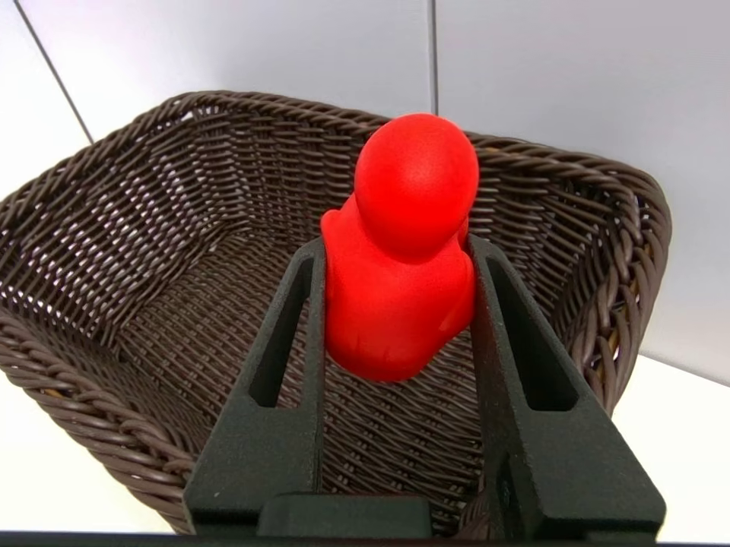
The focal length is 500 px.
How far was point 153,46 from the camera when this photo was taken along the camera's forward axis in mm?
347

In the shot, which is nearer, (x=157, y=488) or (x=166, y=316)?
(x=157, y=488)

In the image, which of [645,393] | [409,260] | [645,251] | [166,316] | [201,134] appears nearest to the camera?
[409,260]

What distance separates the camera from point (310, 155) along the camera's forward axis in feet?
0.981

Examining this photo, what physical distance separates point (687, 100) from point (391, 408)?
17.9cm

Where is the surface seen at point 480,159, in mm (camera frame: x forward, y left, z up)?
(234, -54, 54)

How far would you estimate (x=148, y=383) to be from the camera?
26.4cm

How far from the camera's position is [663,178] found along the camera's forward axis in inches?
8.04

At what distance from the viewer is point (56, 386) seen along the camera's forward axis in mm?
164

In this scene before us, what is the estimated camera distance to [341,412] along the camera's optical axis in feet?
0.813

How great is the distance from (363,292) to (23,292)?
0.779ft

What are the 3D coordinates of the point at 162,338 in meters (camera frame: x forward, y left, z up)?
(0.293, 0.122, -0.039)

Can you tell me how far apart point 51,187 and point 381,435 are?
0.223 metres

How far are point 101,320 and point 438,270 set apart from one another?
256 mm

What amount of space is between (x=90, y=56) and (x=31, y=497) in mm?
341

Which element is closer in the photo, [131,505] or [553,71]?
[553,71]

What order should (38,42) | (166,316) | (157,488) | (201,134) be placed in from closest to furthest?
(157,488) → (166,316) → (201,134) → (38,42)

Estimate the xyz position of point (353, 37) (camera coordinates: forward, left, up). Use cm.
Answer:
(24.8, 0.6, 11.9)

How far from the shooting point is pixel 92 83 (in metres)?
0.429

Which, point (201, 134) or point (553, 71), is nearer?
point (553, 71)

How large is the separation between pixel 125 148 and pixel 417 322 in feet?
0.856

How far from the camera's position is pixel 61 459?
0.256 metres

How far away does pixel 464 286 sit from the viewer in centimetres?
10.6
